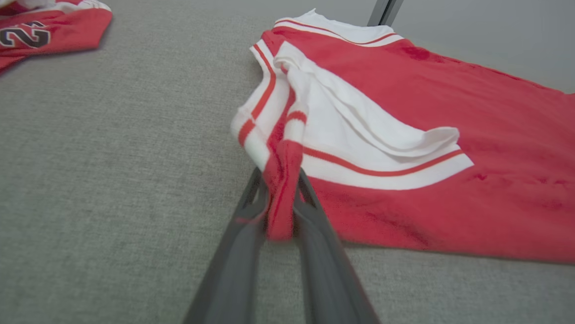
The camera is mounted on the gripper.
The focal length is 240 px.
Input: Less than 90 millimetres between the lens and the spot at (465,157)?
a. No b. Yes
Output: a
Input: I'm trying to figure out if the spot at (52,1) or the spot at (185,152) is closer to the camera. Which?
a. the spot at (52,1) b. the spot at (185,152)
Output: b
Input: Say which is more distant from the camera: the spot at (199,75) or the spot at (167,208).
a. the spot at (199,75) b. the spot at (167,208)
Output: a
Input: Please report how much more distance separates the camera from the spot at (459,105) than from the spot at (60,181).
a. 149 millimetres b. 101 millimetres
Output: b
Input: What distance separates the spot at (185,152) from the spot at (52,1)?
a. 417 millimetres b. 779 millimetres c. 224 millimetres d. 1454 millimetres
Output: c
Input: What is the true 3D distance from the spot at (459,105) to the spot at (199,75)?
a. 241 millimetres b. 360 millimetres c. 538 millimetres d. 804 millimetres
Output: a
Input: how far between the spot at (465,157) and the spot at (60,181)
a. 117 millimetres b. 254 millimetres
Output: b
